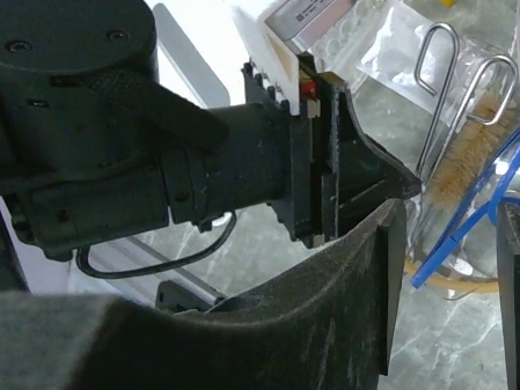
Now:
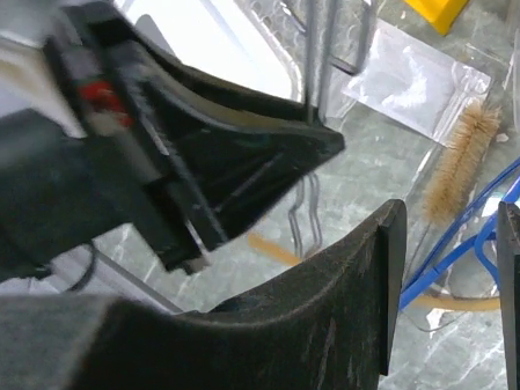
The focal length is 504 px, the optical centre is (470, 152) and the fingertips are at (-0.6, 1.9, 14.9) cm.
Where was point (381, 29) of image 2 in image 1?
[389, 6]
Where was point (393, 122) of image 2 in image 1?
[403, 97]
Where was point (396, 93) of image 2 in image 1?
[406, 69]
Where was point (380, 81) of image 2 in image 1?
[392, 58]
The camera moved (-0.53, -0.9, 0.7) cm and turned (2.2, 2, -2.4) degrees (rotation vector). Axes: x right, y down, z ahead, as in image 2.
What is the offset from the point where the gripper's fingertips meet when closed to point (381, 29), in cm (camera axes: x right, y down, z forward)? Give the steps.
Same point in image 1: (389, 6)
Lens distortion: small
Without the rotation = (389, 6) rotated by (-2.2, -2, 2.4) degrees = (378, 22)
Parallax in y = 22 - 29 = -7 px, too small to triangulate
Estimated depth ~ 36.5 cm
Right of the camera = (x - centre x) * depth / focal length = (381 - 470) * 36.5 / 504 = -6.4 cm
Down from the camera = (y - centre y) * depth / focal length = (29 - 152) * 36.5 / 504 = -8.9 cm
From the fingertips = (right, down, depth) - fingertips = (-6.4, -8.9, 36.5) - (-0.6, 1.9, 14.9) = (-5.8, -10.8, 21.6) cm
Between the fingers? no
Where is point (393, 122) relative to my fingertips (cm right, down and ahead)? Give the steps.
Same point in image 1: (403, 97)
Lens distortion: small, but the parallax is too slight for a reliable depth
Estimated depth ~ 39.1 cm
Right of the camera = (x - centre x) * depth / focal length = (393 - 470) * 39.1 / 504 = -6.0 cm
Down from the camera = (y - centre y) * depth / focal length = (122 - 152) * 39.1 / 504 = -2.3 cm
From the fingertips = (right, down, depth) - fingertips = (-6.0, -2.3, 39.1) - (-0.6, 1.9, 14.9) = (-5.4, -4.2, 24.2) cm
Between the fingers? no
